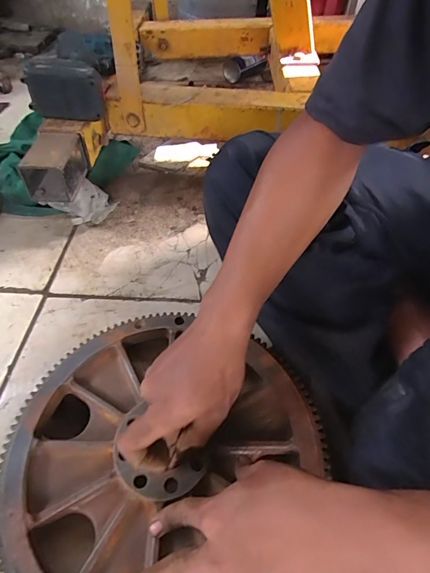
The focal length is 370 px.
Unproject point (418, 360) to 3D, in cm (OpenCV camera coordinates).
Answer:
(19.9, 7.1, 37.1)

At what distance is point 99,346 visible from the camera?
0.449 metres

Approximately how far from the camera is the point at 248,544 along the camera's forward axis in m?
0.251

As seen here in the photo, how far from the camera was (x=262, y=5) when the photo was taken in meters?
1.177

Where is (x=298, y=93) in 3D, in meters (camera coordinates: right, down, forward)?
(0.150, -0.349, 0.638)

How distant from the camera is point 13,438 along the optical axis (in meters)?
0.389

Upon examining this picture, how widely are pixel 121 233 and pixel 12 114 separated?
23.00 inches

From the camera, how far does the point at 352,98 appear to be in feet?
0.978

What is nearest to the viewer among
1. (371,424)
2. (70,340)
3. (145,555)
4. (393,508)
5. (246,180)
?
(393,508)

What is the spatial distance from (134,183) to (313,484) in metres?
0.646

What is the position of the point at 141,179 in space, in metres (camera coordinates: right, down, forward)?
(-0.155, -0.229, 0.759)

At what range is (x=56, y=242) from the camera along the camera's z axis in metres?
0.630

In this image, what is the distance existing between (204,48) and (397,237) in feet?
2.607

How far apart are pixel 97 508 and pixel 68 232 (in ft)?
1.468

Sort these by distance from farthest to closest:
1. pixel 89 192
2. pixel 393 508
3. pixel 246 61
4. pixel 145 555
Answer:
pixel 246 61, pixel 89 192, pixel 145 555, pixel 393 508

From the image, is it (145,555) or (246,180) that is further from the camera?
(246,180)

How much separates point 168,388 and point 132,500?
12.7 cm

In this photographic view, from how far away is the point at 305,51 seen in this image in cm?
73.2

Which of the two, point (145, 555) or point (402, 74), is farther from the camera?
point (145, 555)

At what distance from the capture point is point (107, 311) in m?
0.542

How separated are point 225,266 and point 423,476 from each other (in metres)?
0.230

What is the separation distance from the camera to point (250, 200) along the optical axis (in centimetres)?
36.8

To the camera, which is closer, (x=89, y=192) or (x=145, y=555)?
(x=145, y=555)
